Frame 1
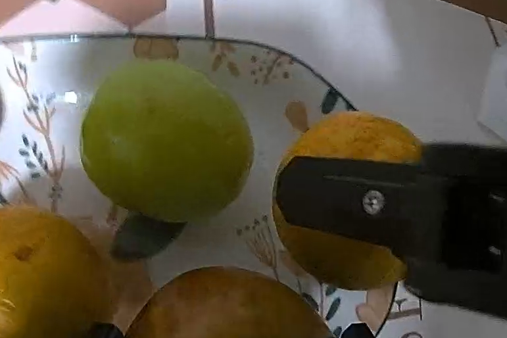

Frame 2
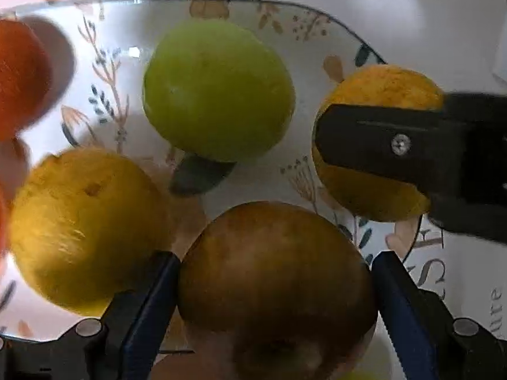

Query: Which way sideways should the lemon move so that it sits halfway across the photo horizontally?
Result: Right
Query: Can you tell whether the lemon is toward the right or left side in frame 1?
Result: Left
